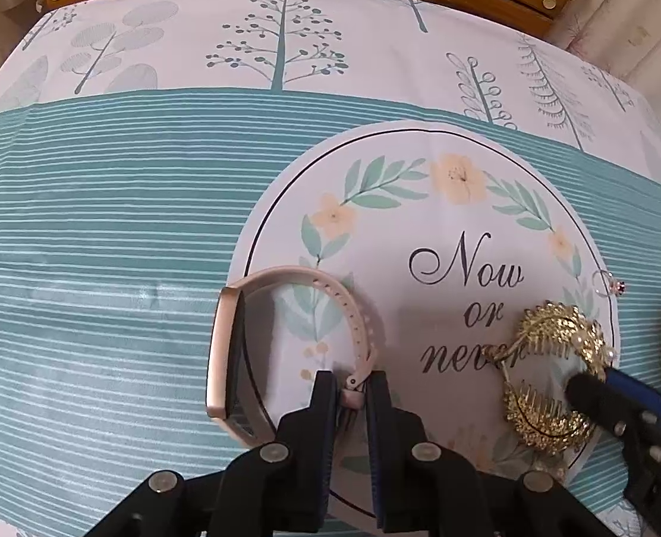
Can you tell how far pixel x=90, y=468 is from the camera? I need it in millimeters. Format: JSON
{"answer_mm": 106}

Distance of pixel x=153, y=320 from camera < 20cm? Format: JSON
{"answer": true}

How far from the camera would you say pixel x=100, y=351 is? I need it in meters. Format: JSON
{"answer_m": 0.124}

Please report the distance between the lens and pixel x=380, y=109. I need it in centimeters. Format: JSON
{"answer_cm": 18.6}

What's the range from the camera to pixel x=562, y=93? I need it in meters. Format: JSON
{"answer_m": 0.233}

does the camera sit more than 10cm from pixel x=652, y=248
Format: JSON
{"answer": true}

